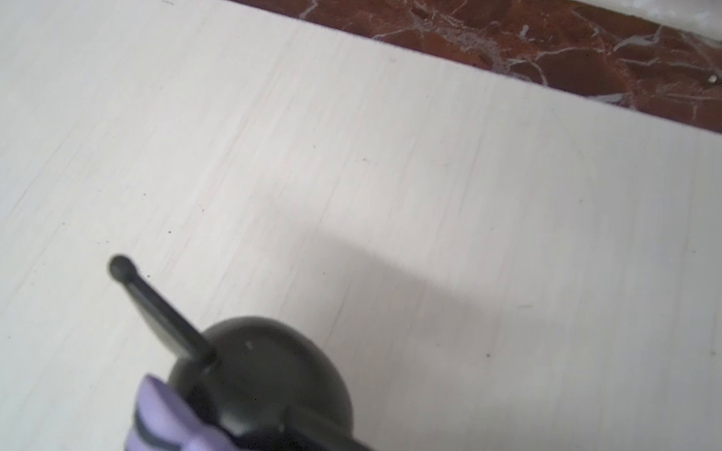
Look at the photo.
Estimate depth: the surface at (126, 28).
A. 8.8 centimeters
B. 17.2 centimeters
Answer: B. 17.2 centimeters
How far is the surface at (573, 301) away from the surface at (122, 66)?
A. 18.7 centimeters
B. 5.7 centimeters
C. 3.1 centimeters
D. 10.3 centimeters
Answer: A. 18.7 centimeters
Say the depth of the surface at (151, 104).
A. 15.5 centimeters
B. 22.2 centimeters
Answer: A. 15.5 centimeters
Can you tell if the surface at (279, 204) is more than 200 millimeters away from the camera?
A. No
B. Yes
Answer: A. No
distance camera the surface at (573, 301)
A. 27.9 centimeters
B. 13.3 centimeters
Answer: B. 13.3 centimeters
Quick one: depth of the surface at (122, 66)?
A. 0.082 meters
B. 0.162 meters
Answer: B. 0.162 meters
